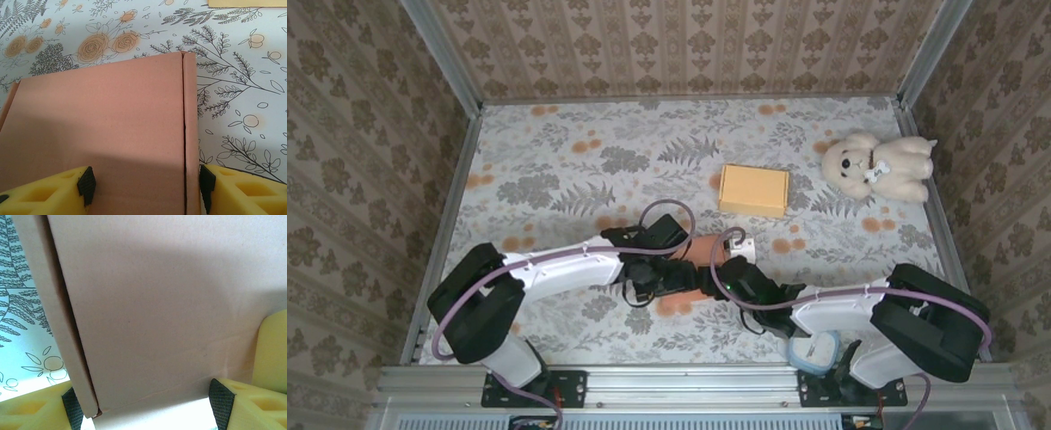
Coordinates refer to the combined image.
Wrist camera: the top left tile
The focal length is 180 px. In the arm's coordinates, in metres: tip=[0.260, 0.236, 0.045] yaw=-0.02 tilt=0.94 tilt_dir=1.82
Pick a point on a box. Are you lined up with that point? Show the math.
Box: at (103, 121)
Where the gripper would land if it went straight down: (147, 174)
Offset right in the picture ~ -0.024 m
Offset up in the picture ~ 0.031 m
Picture right, in the arm's axes = (cos(yaw), sin(yaw)) = (cos(-0.02), sin(-0.02)) = (1.000, -0.020)
Picture up, in the arm's axes = (-sin(yaw), cos(yaw)) = (0.020, 1.000)
Move = offset right * picture right + offset up * picture up = -0.024 * (1.000, -0.020) + 0.031 * (0.020, 1.000) = (-0.023, 0.031) m
Goal = tip + move = (0.260, 0.236) + (-0.023, 0.031) = (0.237, 0.267) m
Length of the move = sqrt((-0.023)**2 + 0.031**2) = 0.039 m
Lined up (within 0.02 m)? 0.039 >= 0.02, so no
